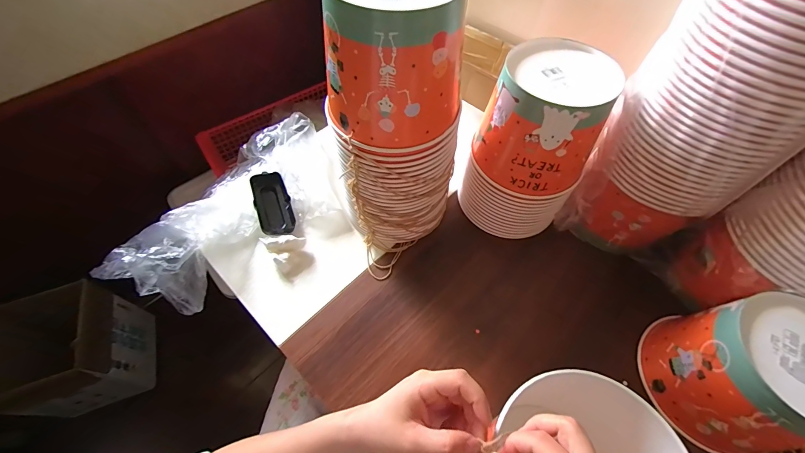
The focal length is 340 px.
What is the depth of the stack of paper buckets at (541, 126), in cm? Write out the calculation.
Endpoints: (580, 42), (486, 232)
Real size ~ 29.9 cm
Apparent size = sqrt((580 - 486)**2 + (232 - 42)**2) = 212 px
Depth = focal length * real size / apparent size = 340 * 29.9 / 212 = 48.0 cm
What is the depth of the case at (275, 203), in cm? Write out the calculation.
Endpoints: (265, 172), (280, 235)
Real size ~ 10.3 cm
Apparent size = sqrt((280 - 265)**2 + (235 - 172)**2) = 65 px
Depth = focal length * real size / apparent size = 340 * 10.3 / 65 = 53.9 cm
